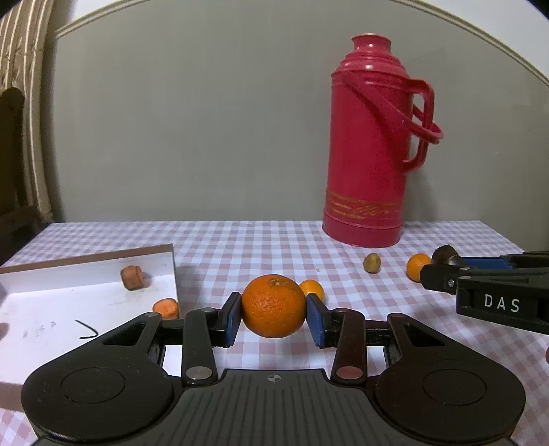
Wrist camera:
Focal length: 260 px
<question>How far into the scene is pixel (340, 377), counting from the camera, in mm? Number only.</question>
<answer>60</answer>
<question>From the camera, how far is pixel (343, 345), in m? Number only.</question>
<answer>0.077</answer>
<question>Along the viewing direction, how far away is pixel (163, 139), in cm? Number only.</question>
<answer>48.2</answer>
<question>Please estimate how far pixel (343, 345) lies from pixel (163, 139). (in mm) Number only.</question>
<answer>538</answer>
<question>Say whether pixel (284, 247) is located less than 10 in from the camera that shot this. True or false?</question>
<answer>False.</answer>
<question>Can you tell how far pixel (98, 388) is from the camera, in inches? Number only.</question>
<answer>1.8</answer>
